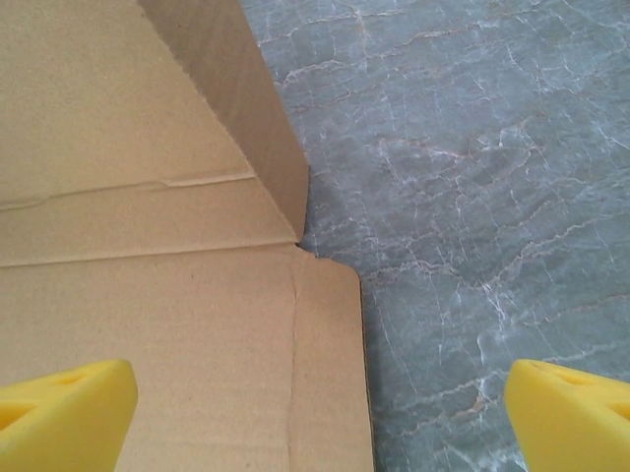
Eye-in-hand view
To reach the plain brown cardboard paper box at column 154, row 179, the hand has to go left.
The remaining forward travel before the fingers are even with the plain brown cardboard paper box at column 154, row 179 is 0.163 m.
